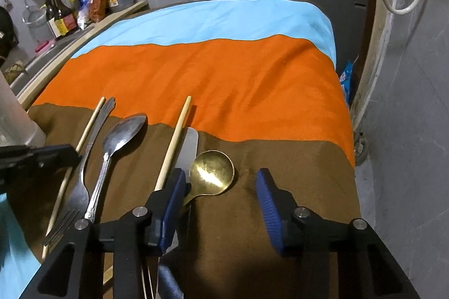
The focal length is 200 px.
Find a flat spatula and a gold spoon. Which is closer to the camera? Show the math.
Flat spatula: pixel (189, 147), depth ≈ 14.8 cm
Gold spoon: pixel (213, 173), depth ≈ 12.6 cm
Comparison: 12.6 < 14.8
Answer: gold spoon
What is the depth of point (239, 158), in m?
0.14
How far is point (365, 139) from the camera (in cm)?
84.8
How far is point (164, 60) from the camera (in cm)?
25.5
